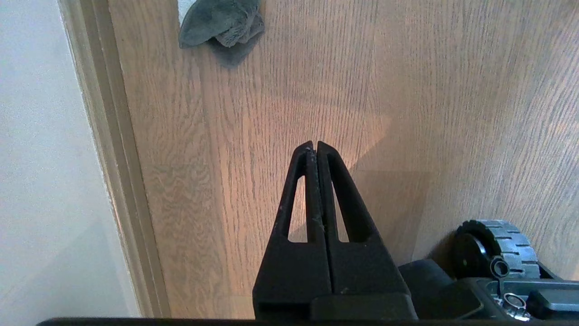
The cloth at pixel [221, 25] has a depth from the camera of 0.354 meters.
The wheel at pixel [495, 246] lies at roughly 0.444 meters from the camera.
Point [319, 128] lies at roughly 0.476 meters from the camera.
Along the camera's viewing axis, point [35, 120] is 0.303 meters out.
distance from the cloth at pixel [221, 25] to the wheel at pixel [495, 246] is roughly 0.496 meters
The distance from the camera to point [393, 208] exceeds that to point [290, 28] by 0.118 meters.
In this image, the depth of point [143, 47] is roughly 0.422 meters.
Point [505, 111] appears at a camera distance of 0.461 meters.
